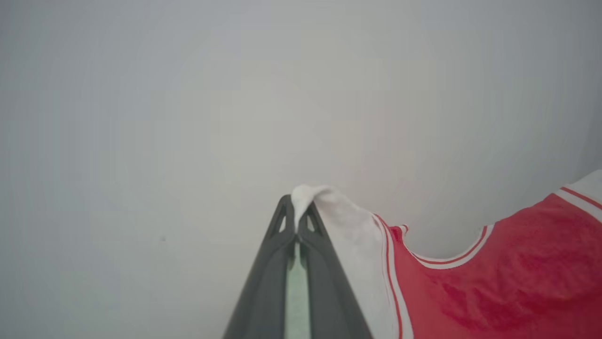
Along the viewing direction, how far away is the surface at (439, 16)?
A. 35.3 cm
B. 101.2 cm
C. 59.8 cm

A. 35.3 cm

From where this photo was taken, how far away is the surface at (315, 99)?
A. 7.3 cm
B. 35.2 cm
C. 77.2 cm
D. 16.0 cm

B. 35.2 cm

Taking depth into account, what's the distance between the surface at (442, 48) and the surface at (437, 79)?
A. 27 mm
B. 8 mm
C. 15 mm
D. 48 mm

D. 48 mm

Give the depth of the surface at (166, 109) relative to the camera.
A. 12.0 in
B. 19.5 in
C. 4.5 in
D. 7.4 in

A. 12.0 in

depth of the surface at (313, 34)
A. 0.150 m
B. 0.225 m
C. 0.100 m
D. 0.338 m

D. 0.338 m

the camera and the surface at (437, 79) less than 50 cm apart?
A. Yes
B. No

A. Yes

